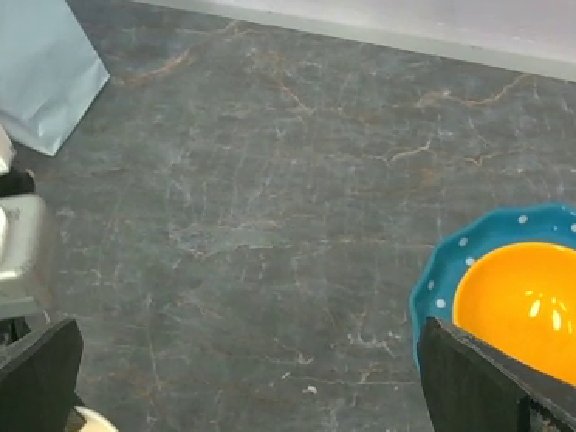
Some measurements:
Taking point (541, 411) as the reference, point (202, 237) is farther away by 17.9 inches.
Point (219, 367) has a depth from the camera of 18.9 inches.
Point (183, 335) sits 19.7 inches from the camera.
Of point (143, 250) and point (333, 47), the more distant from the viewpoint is point (333, 47).
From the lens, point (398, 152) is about 22.0 inches away.
